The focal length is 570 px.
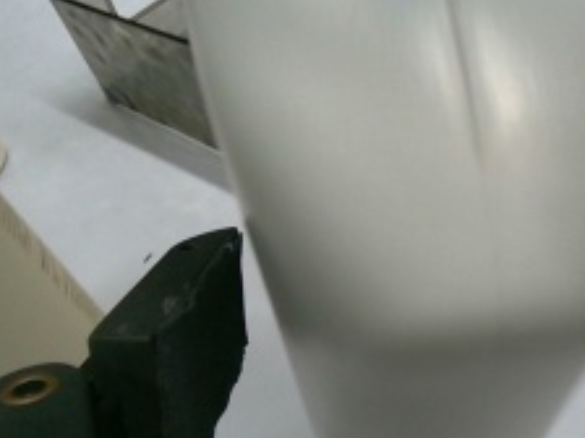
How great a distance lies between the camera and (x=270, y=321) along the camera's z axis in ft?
0.85

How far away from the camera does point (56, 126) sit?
37.7 cm

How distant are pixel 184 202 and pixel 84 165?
0.07 m

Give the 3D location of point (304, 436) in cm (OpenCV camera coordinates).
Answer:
(0.5, 8.6, 22.4)

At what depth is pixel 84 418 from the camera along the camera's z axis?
0.211ft

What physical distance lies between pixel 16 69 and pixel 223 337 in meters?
0.40

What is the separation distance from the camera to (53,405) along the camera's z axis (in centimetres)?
6.6

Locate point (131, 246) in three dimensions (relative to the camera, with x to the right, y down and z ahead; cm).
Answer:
(-8.0, 1.4, 30.3)

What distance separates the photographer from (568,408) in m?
0.21

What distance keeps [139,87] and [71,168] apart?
0.201ft

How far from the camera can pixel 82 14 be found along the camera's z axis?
1.036 ft

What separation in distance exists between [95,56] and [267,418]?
0.23 meters

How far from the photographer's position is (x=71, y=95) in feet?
1.29

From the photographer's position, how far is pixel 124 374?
70mm

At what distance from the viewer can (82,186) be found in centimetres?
33.8

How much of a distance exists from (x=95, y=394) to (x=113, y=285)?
22.7cm

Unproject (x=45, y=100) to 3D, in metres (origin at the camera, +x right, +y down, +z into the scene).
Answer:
(-0.157, -0.077, 0.396)
